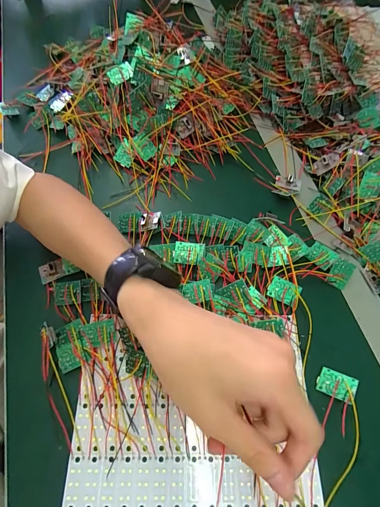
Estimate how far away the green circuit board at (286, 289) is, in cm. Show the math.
Opposite edges: (269, 284), (297, 298)
Real size: about 3.7 cm
Size in the image = sqrt((297 - 269)^2 + (298 - 284)^2) = 31 px
Focal length: about 300 px
Depth = focal length * real size / size in the image = 300 * 3.7 / 31 = 35.8 cm
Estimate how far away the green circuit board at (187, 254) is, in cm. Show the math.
Opposite edges: (172, 252), (205, 252)
Real size: about 3.9 cm
Size in the image = 205 - 172 = 33 px
Depth = focal length * real size / size in the image = 300 * 3.9 / 33 = 35.5 cm
